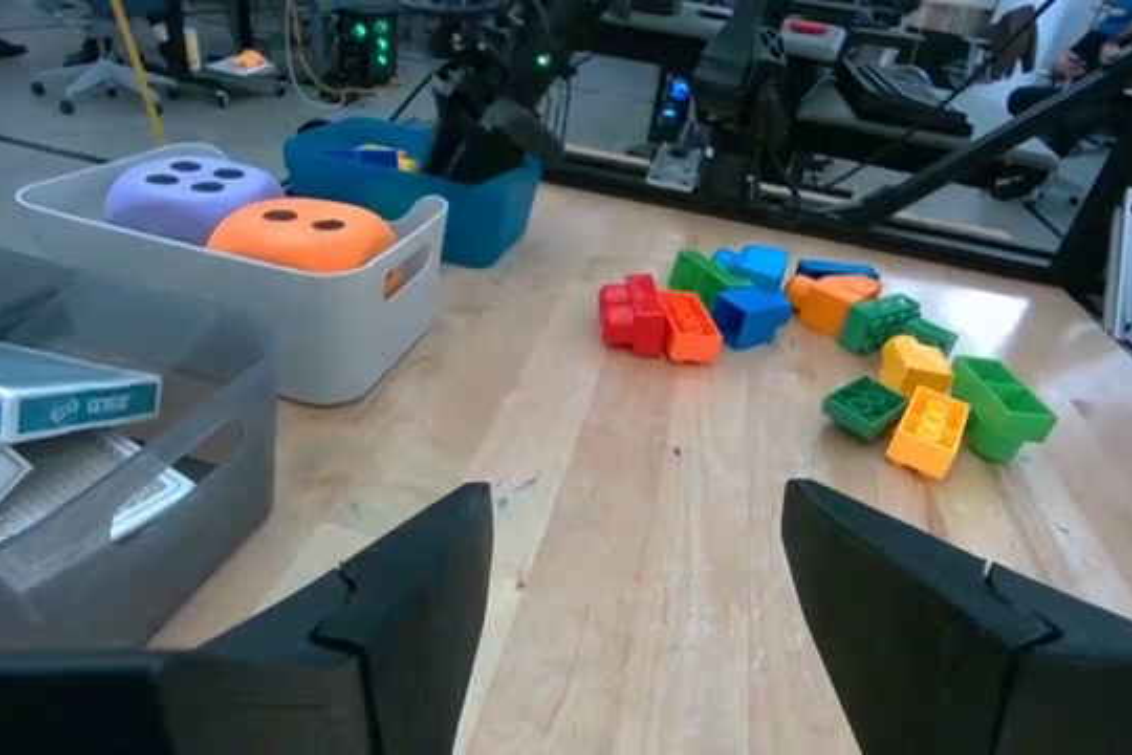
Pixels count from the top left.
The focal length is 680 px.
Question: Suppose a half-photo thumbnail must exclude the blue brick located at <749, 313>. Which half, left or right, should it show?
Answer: left

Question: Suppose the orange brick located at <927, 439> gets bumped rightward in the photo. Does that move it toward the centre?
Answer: no

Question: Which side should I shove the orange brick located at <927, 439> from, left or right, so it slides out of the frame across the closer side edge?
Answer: left

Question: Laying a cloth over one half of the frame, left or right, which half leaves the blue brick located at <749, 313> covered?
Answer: right

